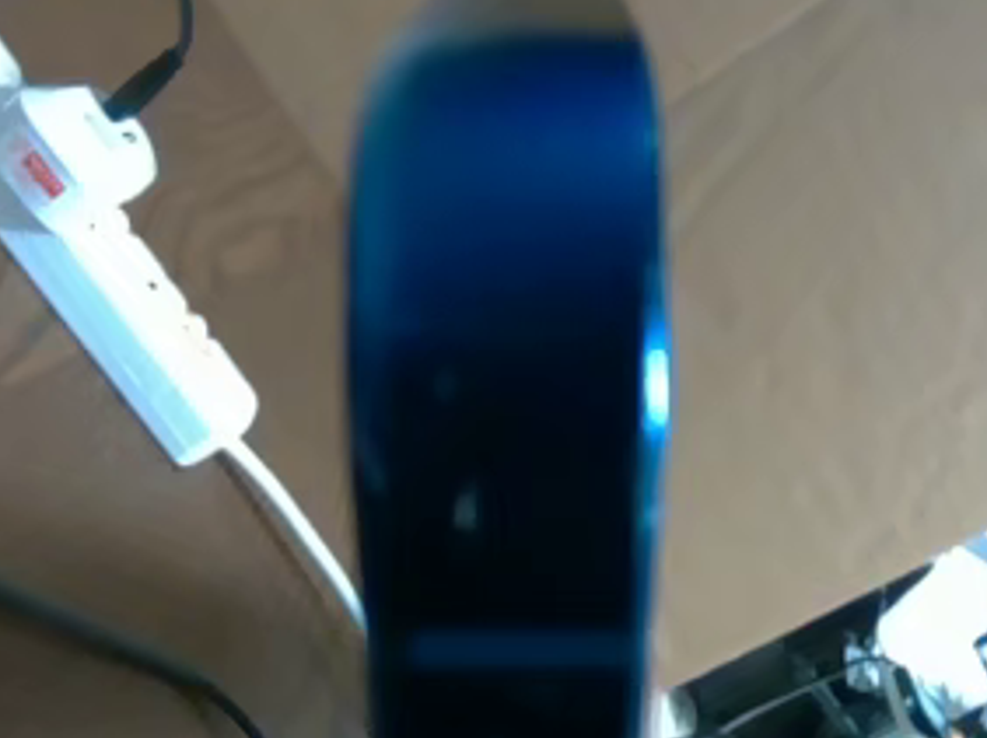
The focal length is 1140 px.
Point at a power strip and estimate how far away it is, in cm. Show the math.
Pixel: (47, 166)
Endpoints: (16, 257), (153, 149)
Apparent size = sqrt((153 - 16)^2 + (257 - 149)^2) = 174 px
Physical size ≈ 7.0 cm
Depth = focal length * physical size / apparent size = 1140 * 7.0 / 174 = 45.9 cm
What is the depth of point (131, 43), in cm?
66.9
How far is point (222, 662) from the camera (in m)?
0.442
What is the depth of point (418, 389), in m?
0.050
